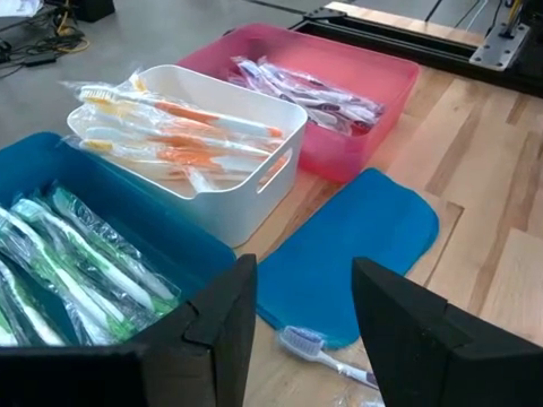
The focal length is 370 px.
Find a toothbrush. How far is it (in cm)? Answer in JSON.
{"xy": [95, 94], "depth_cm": 32.2}
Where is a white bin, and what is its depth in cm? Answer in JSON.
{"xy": [231, 210], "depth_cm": 28.9}
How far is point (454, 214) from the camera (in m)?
0.360
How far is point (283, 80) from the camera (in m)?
0.493
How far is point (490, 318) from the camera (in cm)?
28.5
